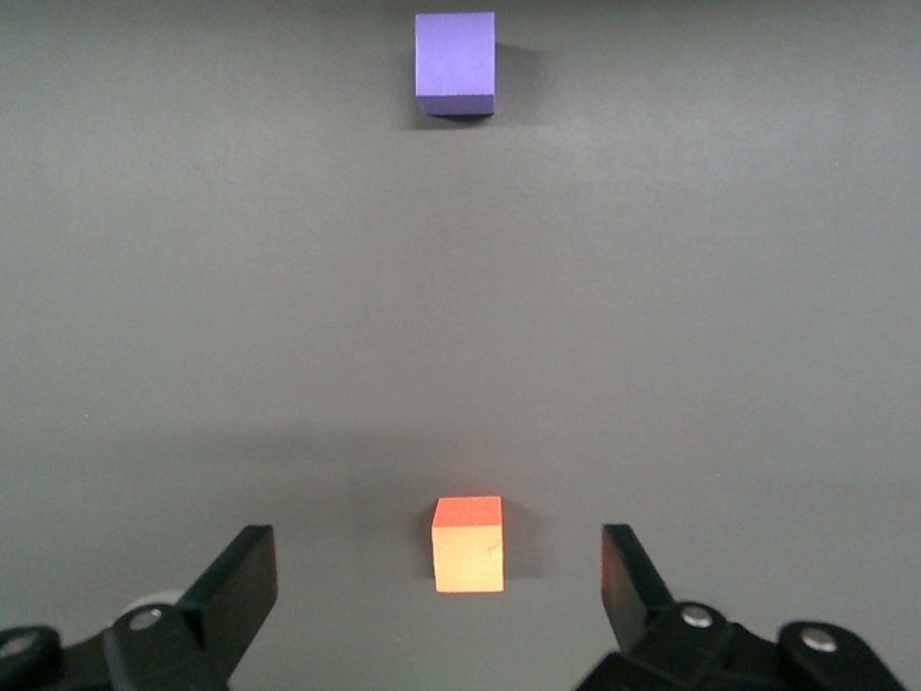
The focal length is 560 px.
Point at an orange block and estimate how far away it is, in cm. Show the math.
Location: (468, 544)
Endpoints: (466, 497), (469, 592)
Size in the image = √((469 − 466)² + (592 − 497)²) = 95 px
True size ≈ 8.3 cm
Depth = focal length × true size / size in the image = 560 × 8.3 / 95 = 48.9 cm
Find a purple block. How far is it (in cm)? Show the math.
Location: (455, 64)
Endpoints: (415, 64), (495, 64)
Size in the image = 495 − 415 = 80 px
True size ≈ 6.2 cm
Depth = focal length × true size / size in the image = 560 × 6.2 / 80 = 43.4 cm
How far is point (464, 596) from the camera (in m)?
0.556
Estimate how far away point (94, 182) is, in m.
0.513
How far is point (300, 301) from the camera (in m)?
0.519
